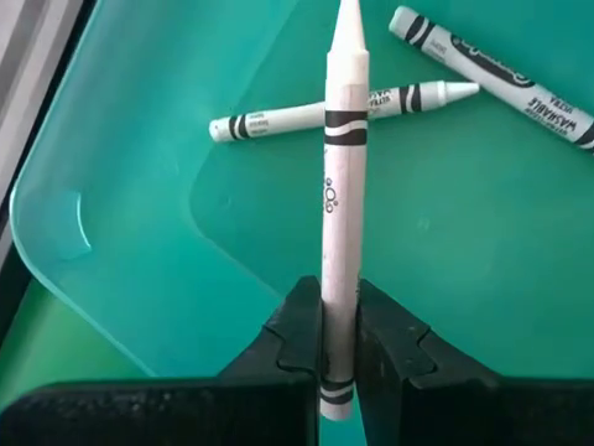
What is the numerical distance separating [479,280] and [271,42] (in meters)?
0.11

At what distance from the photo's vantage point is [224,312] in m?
0.16

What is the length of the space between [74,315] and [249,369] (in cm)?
16.3

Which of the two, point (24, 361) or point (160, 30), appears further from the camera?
point (24, 361)

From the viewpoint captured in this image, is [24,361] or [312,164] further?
[24,361]

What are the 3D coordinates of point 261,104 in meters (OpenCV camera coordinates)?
(-0.013, -0.044, 0.149)

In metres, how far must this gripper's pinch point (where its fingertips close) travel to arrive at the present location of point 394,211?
0.04

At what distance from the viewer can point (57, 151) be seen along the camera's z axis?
0.358 feet

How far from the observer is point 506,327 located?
0.13 m

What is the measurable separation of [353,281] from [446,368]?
2.9cm

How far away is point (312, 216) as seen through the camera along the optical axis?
0.15 m

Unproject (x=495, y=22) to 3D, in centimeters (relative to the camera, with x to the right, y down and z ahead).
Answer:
(6.3, -6.3, 12.6)

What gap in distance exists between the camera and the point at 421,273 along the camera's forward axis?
139mm

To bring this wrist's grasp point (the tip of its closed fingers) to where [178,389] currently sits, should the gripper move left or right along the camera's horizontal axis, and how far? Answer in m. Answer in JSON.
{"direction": "left", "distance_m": 0.021}

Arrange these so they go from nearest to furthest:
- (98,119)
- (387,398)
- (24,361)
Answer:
(387,398)
(98,119)
(24,361)

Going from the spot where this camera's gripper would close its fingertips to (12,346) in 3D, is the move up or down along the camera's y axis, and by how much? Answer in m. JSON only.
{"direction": "down", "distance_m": 0.042}

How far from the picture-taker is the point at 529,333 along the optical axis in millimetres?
131

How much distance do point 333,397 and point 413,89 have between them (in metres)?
0.10

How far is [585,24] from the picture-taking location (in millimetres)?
119

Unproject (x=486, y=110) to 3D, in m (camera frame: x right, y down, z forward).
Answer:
(0.061, -0.036, 0.128)

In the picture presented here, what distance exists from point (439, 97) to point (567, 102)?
0.124 ft

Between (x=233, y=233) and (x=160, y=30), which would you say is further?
(x=233, y=233)

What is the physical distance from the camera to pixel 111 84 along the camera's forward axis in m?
0.11

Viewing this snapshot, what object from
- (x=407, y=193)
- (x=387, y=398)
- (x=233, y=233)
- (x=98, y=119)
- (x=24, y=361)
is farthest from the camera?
(x=24, y=361)

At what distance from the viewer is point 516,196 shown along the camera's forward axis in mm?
128

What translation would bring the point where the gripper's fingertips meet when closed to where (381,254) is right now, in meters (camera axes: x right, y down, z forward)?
(0.019, -0.009, 0.033)

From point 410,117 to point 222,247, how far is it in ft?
0.28
